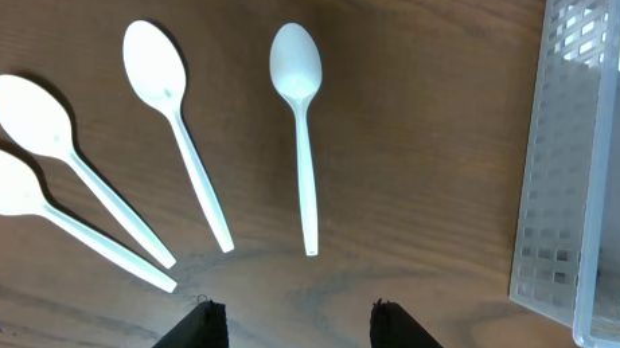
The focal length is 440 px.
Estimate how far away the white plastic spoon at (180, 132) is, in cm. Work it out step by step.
Physical size: about 17.4 cm
Edge pixels: (136, 22), (228, 252)
Apparent size = sqrt((228 - 136)^2 + (252 - 22)^2) = 248 px
Depth = focal length * physical size / apparent size = 440 * 17.4 / 248 = 30.9 cm
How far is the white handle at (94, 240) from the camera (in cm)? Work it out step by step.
Physical size: about 10.2 cm
Edge pixels: (43, 209), (174, 288)
Apparent size = sqrt((174 - 43)^2 + (288 - 209)^2) = 153 px
Depth = focal length * physical size / apparent size = 440 * 10.2 / 153 = 29.3 cm
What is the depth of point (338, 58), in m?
0.324
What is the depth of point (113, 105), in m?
0.306
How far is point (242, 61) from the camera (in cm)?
31.7
